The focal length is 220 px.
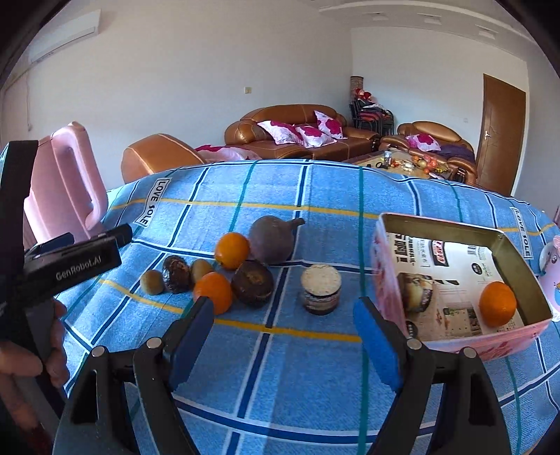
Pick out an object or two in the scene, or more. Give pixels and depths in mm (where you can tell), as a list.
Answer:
- dark brown fruit (253,284): 175 mm
- open tin (507,245)
- small jar (321,289): 158 mm
- stem (297,222): 208 mm

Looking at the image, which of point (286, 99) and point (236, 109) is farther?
point (286, 99)

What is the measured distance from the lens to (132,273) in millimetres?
207

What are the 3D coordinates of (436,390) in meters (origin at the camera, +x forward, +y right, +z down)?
(0.098, 0.114, 0.111)

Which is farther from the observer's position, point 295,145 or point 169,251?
point 295,145

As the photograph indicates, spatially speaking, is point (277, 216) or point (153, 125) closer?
point (277, 216)

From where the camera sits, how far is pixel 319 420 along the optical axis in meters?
0.097

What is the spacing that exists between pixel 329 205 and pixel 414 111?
406.0 cm

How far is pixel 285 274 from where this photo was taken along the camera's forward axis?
20.8 centimetres

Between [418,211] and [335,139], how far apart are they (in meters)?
2.624

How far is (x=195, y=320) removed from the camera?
86 mm

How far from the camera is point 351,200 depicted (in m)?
0.257

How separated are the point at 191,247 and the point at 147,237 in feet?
0.271

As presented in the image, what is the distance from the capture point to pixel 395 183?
0.855 ft

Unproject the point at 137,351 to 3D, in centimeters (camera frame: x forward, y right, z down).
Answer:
(6.0, -5.5, 4.2)

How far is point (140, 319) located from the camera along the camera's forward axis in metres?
0.163

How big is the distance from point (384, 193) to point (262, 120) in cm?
233.1

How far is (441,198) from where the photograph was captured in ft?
0.781
